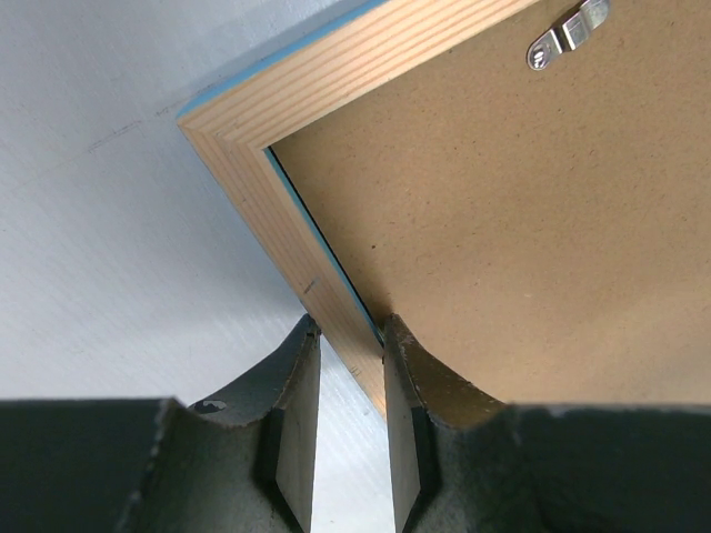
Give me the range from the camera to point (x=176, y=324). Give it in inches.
Looks like 5.7 in.
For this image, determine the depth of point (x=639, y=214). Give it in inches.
It's about 5.0 in away.
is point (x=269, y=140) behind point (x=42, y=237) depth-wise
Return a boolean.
False
